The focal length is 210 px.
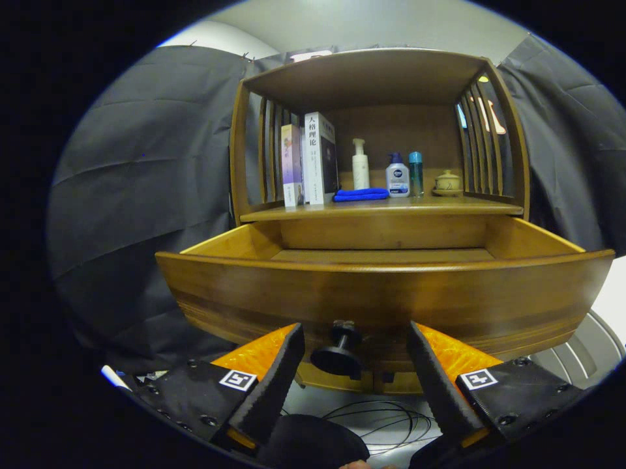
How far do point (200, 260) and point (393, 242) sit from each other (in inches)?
15.21

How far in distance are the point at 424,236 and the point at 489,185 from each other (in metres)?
0.213

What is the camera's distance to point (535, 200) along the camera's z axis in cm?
57.6

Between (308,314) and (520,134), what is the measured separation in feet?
1.396

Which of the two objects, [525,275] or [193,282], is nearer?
[525,275]

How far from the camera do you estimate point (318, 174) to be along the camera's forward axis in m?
0.487

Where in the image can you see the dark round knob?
(340, 355)

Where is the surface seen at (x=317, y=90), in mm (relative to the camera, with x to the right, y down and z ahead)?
(-16, -458, 467)

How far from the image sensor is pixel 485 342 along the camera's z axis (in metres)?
0.110

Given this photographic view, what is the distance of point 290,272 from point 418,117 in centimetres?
68.7

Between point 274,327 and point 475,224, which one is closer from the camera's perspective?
point 274,327

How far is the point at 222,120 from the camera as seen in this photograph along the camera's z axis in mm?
929

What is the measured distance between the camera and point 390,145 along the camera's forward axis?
59.0 cm

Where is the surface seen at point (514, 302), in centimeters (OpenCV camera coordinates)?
(14.3, 5.7, 9.5)

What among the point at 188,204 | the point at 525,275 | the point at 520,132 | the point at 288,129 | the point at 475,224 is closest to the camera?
the point at 525,275

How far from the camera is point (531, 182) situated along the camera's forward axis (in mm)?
581

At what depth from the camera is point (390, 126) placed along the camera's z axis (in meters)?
0.573

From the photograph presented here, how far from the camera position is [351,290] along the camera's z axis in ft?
0.457

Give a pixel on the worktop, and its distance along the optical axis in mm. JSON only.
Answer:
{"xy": [452, 206], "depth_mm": 281}
